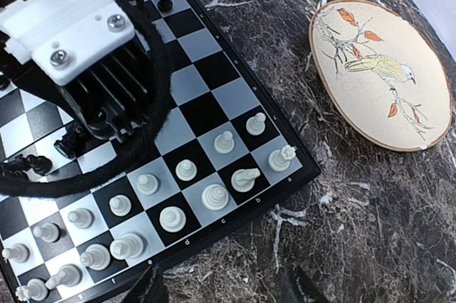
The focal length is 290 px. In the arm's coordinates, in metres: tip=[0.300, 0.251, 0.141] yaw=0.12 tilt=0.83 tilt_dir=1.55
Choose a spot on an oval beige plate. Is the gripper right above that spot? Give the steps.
Oval beige plate: at (383, 75)
Where the gripper would land: (200, 257)
Offset right in the image ≈ 0.200 m
Offset up in the image ≈ 0.177 m
Image right, in the arm's axes = (cos(yaw), sin(yaw)) = (cos(0.12), sin(0.12)) = (0.993, 0.120)
Image up, in the arm's axes = (-sin(yaw), cos(yaw)) = (-0.120, 0.993)
Move = offset right × image right + offset up × image up = 0.200 × (0.993, 0.120) + 0.177 × (-0.120, 0.993) = (0.177, 0.200) m
Goal = tip + move = (0.300, 0.251) + (0.177, 0.200) = (0.477, 0.451) m
Distance to move = √(0.177² + 0.200²) = 0.267 m
Lined up (within 0.02 m)? 0.267 ≥ 0.02, so no
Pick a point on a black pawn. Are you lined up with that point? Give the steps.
Black pawn: at (164, 5)
Where the gripper would land: (200, 257)
Offset right in the image ≈ -0.043 m
Offset up in the image ≈ 0.233 m
Image right, in the arm's axes = (cos(yaw), sin(yaw)) = (cos(0.12), sin(0.12)) = (0.993, 0.120)
Image up, in the arm's axes = (-sin(yaw), cos(yaw)) = (-0.120, 0.993)
Move = offset right × image right + offset up × image up = -0.043 × (0.993, 0.120) + 0.233 × (-0.120, 0.993) = (-0.071, 0.226) m
Goal = tip + move = (0.300, 0.251) + (-0.071, 0.226) = (0.229, 0.477) m
Distance to move = √((-0.071)² + 0.226²) = 0.237 m
Lined up (within 0.02 m)? 0.237 ≥ 0.02, so no
